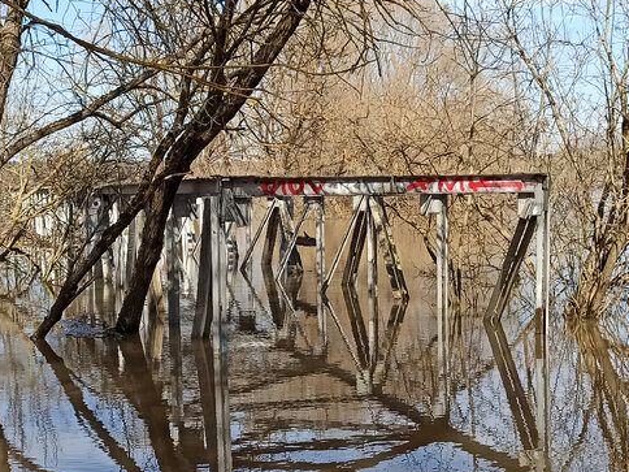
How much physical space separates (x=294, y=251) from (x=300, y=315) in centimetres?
285

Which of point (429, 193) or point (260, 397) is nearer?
point (260, 397)

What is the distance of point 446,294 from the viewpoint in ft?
49.0

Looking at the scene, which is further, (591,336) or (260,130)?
(260,130)

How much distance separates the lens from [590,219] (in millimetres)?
15436

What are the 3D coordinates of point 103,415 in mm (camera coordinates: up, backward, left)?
(-1399, -9718, 1647)

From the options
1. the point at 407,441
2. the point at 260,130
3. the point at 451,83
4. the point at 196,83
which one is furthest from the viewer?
the point at 451,83

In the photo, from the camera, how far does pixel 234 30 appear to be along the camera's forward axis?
10766mm

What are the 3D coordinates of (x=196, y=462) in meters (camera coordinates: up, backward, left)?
(-1.44, -7.92, 0.75)

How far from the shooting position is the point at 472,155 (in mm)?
18723

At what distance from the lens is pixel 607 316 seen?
16019 mm

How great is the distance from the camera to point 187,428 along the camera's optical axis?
29.8ft

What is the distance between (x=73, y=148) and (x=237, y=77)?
8.48 metres

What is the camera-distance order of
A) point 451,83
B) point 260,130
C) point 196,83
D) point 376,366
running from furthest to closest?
point 451,83 > point 260,130 > point 376,366 > point 196,83

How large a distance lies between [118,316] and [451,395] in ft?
19.4

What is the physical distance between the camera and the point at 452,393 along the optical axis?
10387 millimetres

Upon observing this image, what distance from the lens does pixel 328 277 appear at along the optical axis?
67.8 feet

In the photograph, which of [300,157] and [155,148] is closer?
[155,148]

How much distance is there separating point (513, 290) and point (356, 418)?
916cm

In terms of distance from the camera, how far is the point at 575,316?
15560mm

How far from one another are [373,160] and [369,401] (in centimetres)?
1033

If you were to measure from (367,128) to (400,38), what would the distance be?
666 cm

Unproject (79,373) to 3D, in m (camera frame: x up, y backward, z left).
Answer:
(-1.34, -12.09, 2.27)
